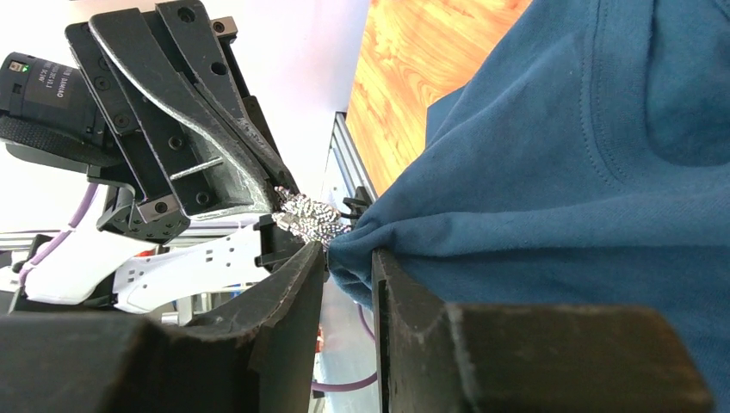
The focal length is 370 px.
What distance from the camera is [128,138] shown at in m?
0.182

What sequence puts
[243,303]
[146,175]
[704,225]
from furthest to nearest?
[146,175] > [704,225] > [243,303]

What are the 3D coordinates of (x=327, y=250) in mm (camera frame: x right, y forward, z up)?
(-13, 139, -17)

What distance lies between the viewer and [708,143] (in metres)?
0.129

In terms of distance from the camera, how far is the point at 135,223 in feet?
0.972

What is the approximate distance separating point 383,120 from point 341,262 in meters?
0.383

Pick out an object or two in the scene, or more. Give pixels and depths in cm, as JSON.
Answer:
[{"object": "brooch", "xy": [306, 215], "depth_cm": 13.6}, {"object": "garment", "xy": [551, 172], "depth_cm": 15.2}]

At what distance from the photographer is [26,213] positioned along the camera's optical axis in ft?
2.266

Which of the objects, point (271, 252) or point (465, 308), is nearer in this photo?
point (465, 308)

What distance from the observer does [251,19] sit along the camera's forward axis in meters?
0.562

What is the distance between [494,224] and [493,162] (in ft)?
0.091

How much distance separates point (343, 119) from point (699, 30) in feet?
1.964

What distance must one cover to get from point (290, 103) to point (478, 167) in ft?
1.904

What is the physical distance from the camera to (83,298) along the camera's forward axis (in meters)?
0.418

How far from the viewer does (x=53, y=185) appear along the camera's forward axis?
0.664m

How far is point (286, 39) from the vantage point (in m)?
0.595

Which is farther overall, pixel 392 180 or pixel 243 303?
pixel 392 180

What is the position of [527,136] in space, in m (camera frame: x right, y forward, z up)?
(0.069, 0.152, 0.028)
